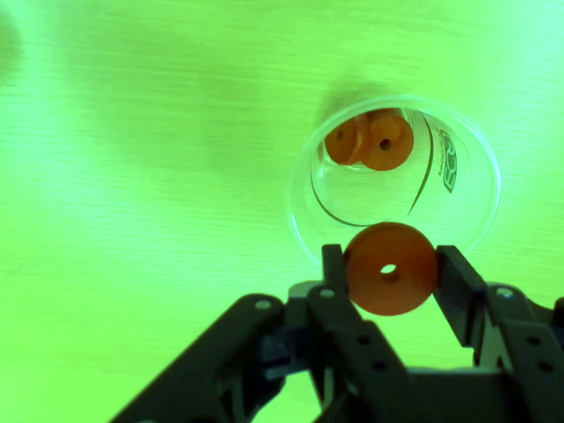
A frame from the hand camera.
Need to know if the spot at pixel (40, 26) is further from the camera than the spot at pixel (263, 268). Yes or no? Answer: no
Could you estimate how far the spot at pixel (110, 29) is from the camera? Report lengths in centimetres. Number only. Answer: 26.6
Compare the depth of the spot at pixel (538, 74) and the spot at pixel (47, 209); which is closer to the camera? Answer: spot at pixel (538, 74)
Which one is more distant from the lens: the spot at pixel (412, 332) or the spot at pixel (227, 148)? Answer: spot at pixel (412, 332)
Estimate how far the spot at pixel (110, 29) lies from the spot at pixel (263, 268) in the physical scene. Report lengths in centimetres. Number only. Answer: 19.4
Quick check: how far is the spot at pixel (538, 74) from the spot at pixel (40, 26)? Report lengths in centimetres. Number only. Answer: 30.5
